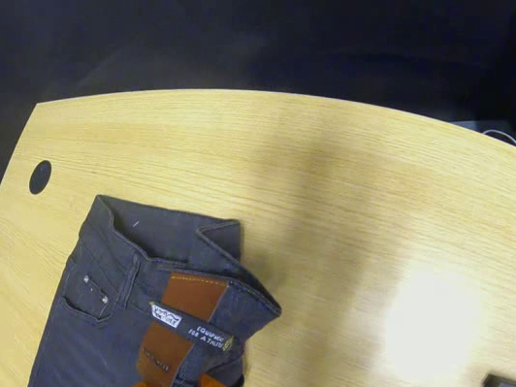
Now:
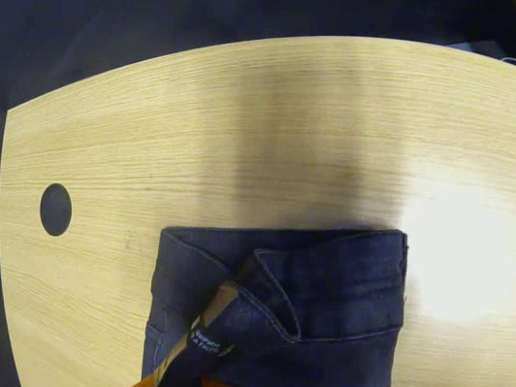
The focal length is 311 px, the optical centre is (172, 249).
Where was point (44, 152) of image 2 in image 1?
[51, 139]
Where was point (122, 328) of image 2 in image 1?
[51, 262]
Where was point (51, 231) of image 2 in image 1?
[33, 191]
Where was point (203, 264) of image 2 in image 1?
[104, 219]
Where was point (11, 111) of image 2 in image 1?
[39, 104]
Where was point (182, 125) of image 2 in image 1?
[128, 136]
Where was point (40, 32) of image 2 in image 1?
[81, 48]
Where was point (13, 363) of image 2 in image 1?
out of view
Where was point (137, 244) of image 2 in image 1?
[78, 205]
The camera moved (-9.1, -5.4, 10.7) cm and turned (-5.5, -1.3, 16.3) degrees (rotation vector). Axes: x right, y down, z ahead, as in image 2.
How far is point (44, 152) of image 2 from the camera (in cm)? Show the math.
Same point in image 1: (51, 139)
Lens distortion: too large to triangulate
Depth: about 30.0 cm
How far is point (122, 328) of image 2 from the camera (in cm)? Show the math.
Same point in image 1: (51, 262)
Lens distortion: too large to triangulate
Depth: about 26.1 cm
